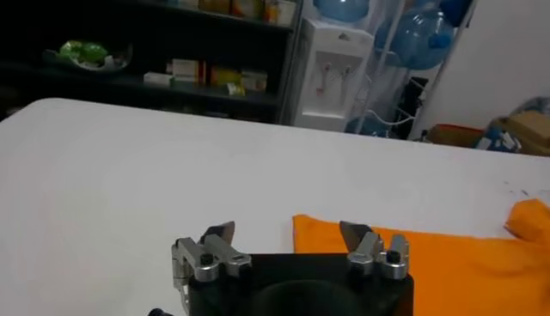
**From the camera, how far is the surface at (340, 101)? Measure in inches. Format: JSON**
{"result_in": 57.7}

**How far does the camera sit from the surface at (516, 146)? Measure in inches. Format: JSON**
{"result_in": 69.7}

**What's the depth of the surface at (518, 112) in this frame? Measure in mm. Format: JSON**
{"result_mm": 2004}

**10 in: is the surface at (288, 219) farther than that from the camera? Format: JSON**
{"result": true}

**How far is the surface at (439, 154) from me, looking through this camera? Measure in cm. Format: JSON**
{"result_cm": 56.8}

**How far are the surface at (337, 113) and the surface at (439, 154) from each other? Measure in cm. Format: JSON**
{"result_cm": 96.3}

